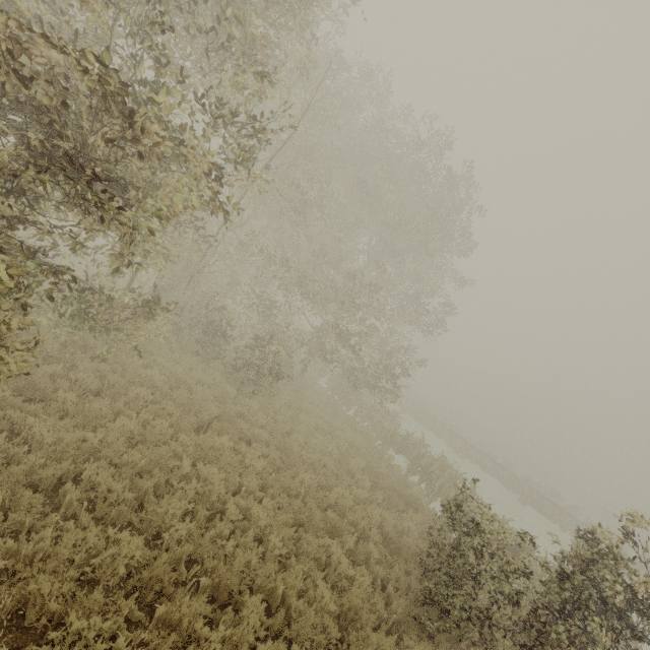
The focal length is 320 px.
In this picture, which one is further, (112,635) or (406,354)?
(406,354)

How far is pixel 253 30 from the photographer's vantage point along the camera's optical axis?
464cm

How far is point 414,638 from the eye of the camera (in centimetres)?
599

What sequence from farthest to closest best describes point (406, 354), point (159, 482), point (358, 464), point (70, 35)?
point (406, 354) > point (358, 464) > point (159, 482) > point (70, 35)

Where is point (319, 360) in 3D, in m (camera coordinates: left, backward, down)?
(0.29, -16.62, 1.79)

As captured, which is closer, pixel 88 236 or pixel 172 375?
pixel 88 236

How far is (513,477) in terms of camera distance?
28875 millimetres

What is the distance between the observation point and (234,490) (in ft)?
24.8

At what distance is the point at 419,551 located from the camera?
957 centimetres

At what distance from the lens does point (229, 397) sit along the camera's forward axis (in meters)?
11.4

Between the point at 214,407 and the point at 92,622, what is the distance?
6.38m

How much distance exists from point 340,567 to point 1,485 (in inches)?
234

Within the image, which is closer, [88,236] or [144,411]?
[88,236]

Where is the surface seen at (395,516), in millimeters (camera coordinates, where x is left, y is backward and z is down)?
(-2316, -10664, 6282)

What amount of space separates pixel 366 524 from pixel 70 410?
775 centimetres

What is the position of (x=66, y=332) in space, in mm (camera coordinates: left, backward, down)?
(5608, -7051, 165)

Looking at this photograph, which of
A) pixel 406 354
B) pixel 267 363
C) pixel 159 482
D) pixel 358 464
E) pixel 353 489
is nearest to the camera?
pixel 159 482

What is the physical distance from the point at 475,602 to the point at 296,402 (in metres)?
10.1

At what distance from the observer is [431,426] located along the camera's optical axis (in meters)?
32.8

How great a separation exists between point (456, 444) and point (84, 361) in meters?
31.2

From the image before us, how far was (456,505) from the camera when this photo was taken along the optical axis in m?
7.29

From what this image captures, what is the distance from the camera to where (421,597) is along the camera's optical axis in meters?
7.42

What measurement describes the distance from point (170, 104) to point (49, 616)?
20.7 ft
